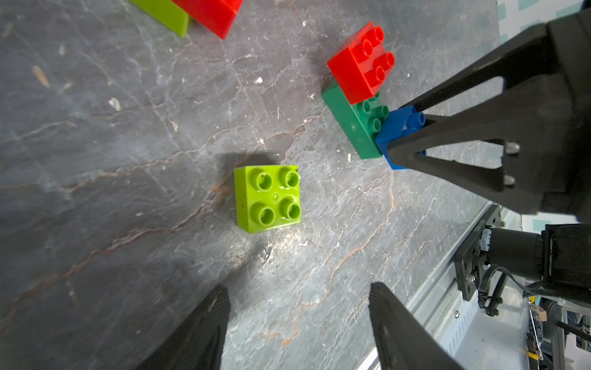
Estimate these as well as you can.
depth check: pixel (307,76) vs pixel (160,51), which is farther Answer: pixel (307,76)
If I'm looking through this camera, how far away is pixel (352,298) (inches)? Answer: 6.7 in
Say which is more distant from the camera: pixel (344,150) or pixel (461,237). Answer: pixel (461,237)
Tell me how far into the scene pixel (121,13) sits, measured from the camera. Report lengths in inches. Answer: 3.5 in
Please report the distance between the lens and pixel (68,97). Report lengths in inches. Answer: 3.2 in
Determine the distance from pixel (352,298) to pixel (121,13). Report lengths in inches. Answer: 8.5 in
